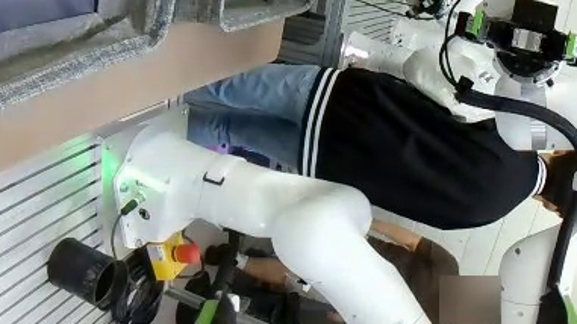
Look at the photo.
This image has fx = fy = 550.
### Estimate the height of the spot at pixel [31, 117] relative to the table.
Its height is 0 millimetres.

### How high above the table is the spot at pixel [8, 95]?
It's 68 millimetres up.

